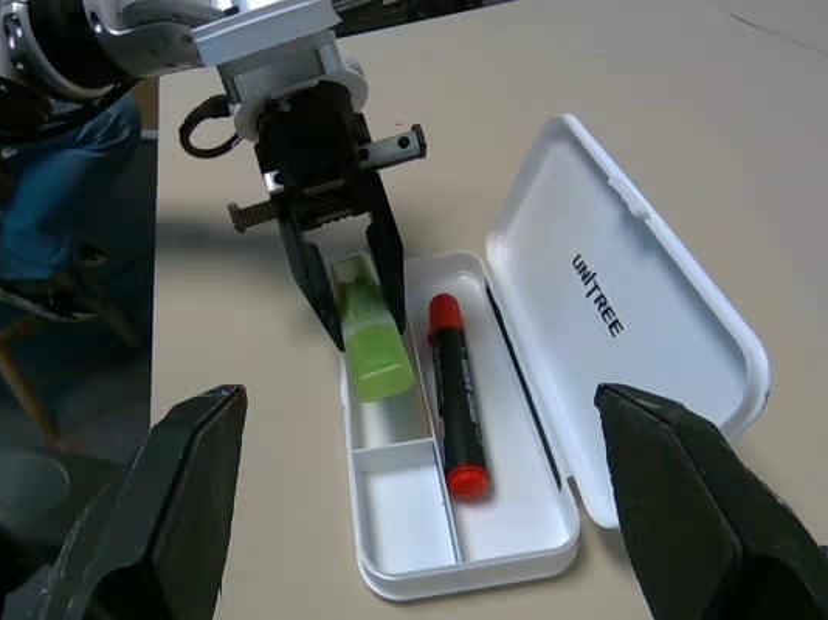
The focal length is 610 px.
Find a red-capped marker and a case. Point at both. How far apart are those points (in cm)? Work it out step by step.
Red-capped marker: pixel (467, 476), depth ≈ 24.8 cm
Case: pixel (591, 298), depth ≈ 26.2 cm
Gap in the image plane ≈ 9.3 cm
Depth gap = 26.2 − 24.8 = 1.4 cm
Straight-line distance = √(gap in the image plane² + depth gap²) = √(9.3² + 1.4²) = 9.4 cm
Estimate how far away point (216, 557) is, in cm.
10.0
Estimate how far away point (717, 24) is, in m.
0.614
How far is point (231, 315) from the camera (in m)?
0.364
